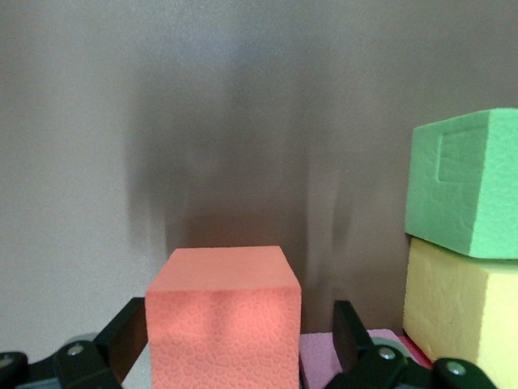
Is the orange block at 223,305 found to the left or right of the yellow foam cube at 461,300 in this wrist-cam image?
left
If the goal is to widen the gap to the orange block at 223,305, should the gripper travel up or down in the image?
down
